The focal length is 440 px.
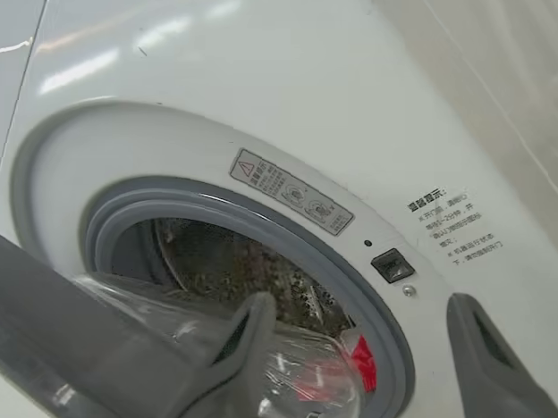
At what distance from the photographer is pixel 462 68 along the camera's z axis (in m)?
0.215

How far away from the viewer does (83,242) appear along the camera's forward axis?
1.450 feet

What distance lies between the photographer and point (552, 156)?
0.255 metres

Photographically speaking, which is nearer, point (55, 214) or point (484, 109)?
point (484, 109)

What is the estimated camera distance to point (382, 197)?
0.762 feet

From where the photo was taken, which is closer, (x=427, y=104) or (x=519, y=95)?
(x=427, y=104)

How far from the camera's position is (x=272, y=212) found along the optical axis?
307 millimetres

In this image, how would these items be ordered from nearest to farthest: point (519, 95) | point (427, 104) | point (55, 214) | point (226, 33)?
point (427, 104), point (226, 33), point (519, 95), point (55, 214)

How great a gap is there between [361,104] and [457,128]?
0.046 m

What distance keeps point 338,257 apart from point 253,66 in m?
0.137

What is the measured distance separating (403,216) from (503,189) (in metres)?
0.053

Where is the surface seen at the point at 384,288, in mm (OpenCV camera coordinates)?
(73, 55, 294)

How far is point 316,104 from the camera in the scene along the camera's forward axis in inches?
8.72

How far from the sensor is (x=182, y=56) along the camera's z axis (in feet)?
0.804

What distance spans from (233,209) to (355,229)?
90 mm

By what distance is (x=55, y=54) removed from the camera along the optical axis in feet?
0.949

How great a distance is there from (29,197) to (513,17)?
0.437 m

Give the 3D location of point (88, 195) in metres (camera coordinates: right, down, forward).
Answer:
(-0.155, -0.010, 0.391)

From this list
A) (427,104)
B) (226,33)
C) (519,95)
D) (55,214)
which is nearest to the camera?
(427,104)

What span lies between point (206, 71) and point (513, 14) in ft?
0.846

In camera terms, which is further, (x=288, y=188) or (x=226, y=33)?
(x=288, y=188)

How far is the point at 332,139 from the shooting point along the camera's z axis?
22.8 centimetres

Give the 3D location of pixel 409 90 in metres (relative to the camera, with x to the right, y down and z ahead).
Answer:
(0.057, -0.052, 0.195)
